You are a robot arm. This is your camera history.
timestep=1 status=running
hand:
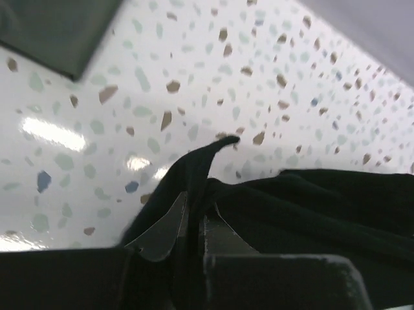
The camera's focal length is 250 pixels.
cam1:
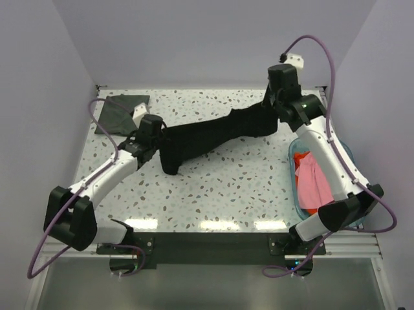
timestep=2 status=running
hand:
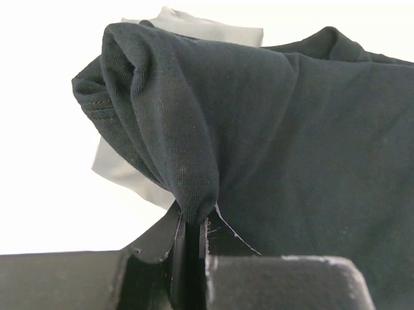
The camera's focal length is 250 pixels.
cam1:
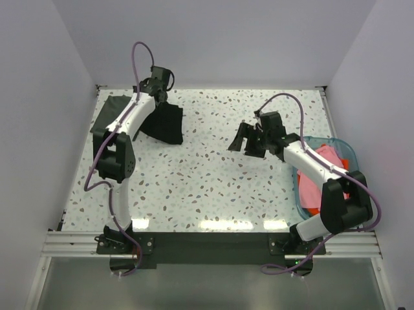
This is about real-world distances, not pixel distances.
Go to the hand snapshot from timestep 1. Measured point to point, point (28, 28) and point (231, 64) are 23.7 cm apart.
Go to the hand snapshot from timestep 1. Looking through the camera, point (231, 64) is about 35.8 cm away.
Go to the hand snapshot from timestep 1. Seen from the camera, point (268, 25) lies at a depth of 39.0 cm.
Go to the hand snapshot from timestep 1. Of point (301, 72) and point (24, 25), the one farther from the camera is point (301, 72).
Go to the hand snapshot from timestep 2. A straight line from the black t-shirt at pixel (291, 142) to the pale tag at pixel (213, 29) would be 15.6 cm long.
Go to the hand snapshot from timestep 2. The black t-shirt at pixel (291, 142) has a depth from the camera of 19.0 cm.
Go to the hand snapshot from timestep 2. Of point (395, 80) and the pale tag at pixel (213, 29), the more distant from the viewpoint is the pale tag at pixel (213, 29).
